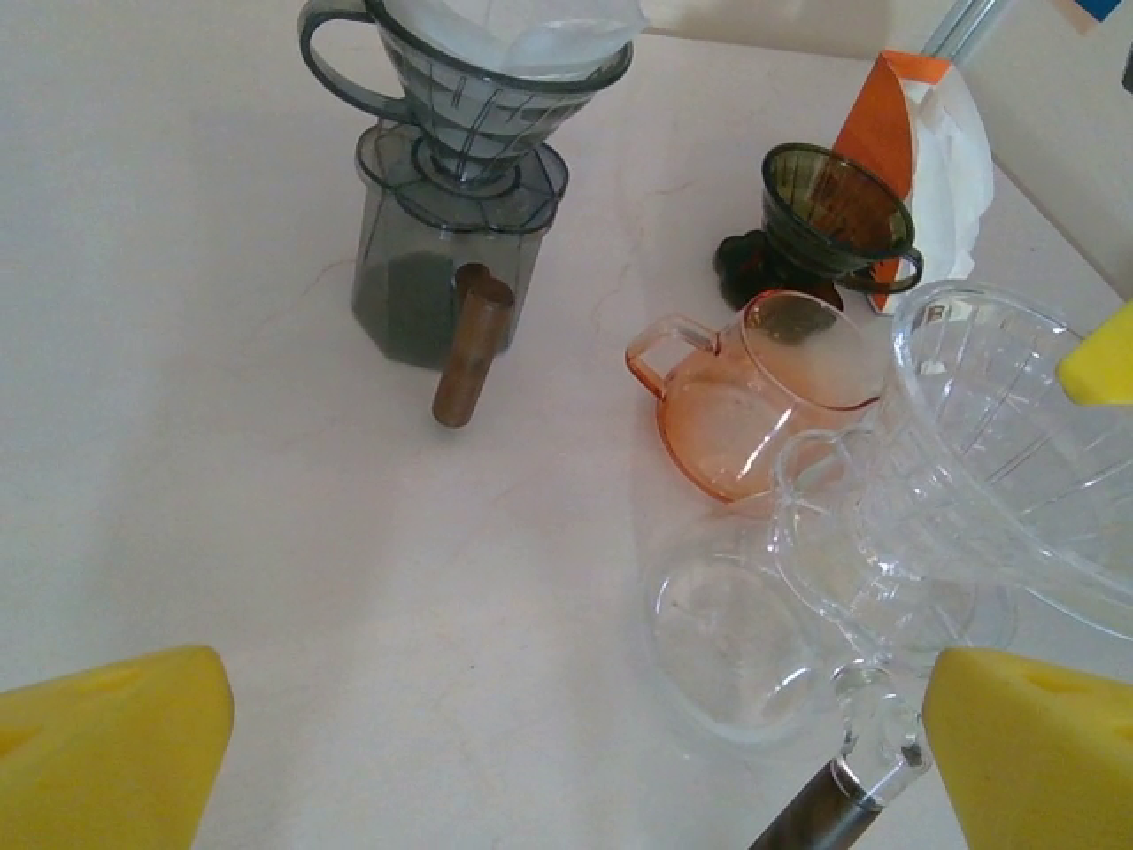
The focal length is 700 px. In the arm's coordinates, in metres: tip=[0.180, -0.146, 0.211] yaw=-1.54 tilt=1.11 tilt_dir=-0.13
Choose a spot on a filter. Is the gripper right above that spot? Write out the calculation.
Filter: at (516, 27)
Where the gripper would land: (412, 839)
Error right in the image ≈ -0.014 m (measured in the arm's xy plane; from this camera angle, the point appears right of the landing spot)
Error up in the image ≈ 0.217 m
Image right, in the arm's axes = (cos(yaw), sin(yaw)) = (cos(-1.54), sin(-1.54)) = (0.031, -1.000)
Image up, in the arm's axes = (-sin(yaw), cos(yaw)) = (1.000, 0.031)
Move = error right × image right + error up × image up = -0.014 × (0.031, -1.000) + 0.217 × (1.000, 0.031) = (0.217, 0.021) m
New position = tip + move = (0.180, -0.146) + (0.217, 0.021) = (0.397, -0.125) m
Distance to move = √(0.217² + 0.021²) = 0.218 m
Lined up (within 0.02 m)? 0.218 ≥ 0.02, so no
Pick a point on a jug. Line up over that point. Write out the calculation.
Jug: at (753, 399)
Where the gripper would land: (412, 839)
Error right in the image ≈ 0.127 m
Error up in the image ≈ 0.176 m
Image right, in the arm's axes = (cos(yaw), sin(yaw)) = (cos(-1.54), sin(-1.54)) = (0.031, -1.000)
Image up, in the arm's axes = (-sin(yaw), cos(yaw)) = (1.000, 0.031)
Move = error right × image right + error up × image up = 0.127 × (0.031, -1.000) + 0.176 × (1.000, 0.031) = (0.180, -0.122) m
New position = tip + move = (0.180, -0.146) + (0.180, -0.122) = (0.360, -0.268) m
Distance to move = √(0.180² + (-0.122)²) = 0.217 m
Lined up before the move (within 0.02 m)? 0.217 ≥ 0.02, so no
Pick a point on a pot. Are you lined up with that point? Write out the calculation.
Pot: at (427, 266)
Where the gripper would land: (412, 839)
Error right in the image ≈ -0.029 m (measured in the arm's xy plane; from this camera angle, the point appears right of the landing spot)
Error up in the image ≈ 0.215 m
Image right, in the arm's axes = (cos(yaw), sin(yaw)) = (cos(-1.54), sin(-1.54)) = (0.031, -1.000)
Image up, in the arm's axes = (-sin(yaw), cos(yaw)) = (1.000, 0.031)
Move = error right × image right + error up × image up = -0.029 × (0.031, -1.000) + 0.215 × (1.000, 0.031) = (0.214, 0.036) m
New position = tip + move = (0.180, -0.146) + (0.214, 0.036) = (0.394, -0.110) m
Distance to move = √(0.214² + 0.036²) = 0.217 m
Lined up (within 0.02 m)? 0.217 ≥ 0.02, so no
